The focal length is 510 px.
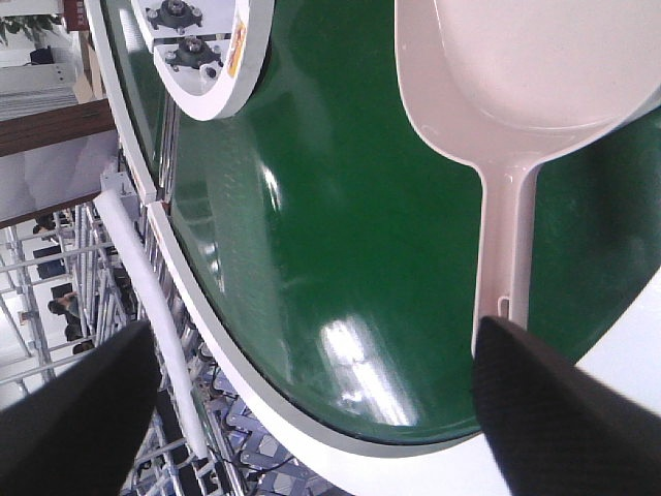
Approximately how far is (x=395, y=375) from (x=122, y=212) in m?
1.440

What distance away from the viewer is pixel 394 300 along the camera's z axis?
54.3 cm

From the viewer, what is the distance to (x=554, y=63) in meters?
0.325

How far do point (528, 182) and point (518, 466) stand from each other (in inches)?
8.54

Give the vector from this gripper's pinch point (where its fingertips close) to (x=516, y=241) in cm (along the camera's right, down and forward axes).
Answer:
(11.4, -2.1, 17.4)

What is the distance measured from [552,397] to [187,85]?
881mm

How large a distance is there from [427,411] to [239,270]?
0.513 metres

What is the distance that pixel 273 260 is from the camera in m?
0.806

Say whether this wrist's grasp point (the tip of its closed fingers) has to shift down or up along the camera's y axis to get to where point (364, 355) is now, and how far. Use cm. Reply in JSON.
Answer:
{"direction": "down", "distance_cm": 13.1}

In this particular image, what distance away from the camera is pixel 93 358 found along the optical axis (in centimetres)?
9.6

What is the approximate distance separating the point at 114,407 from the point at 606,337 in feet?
0.936

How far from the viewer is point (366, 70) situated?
0.494 meters

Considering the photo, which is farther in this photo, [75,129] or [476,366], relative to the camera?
[75,129]

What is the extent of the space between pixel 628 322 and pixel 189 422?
5.619ft

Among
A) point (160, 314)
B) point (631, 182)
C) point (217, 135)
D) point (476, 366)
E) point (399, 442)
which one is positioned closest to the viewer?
point (476, 366)

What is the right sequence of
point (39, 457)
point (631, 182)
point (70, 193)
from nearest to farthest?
1. point (39, 457)
2. point (631, 182)
3. point (70, 193)

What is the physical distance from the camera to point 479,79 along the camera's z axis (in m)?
0.377

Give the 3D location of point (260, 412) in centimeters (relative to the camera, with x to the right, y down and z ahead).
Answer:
(-10.2, 33.4, 91.2)

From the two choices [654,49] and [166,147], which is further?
[166,147]

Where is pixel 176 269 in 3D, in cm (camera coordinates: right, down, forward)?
(-35.3, 11.0, 127.1)

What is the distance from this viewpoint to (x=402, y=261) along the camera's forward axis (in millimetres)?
514

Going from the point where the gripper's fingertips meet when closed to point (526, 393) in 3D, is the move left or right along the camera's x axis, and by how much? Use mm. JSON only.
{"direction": "right", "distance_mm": 40}

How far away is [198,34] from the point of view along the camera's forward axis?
3.278 ft

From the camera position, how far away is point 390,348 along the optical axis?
0.571 meters

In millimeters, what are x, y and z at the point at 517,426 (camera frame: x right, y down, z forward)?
(40, 40, 102)

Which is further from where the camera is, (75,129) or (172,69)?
(75,129)

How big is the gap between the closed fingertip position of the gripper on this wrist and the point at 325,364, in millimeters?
628
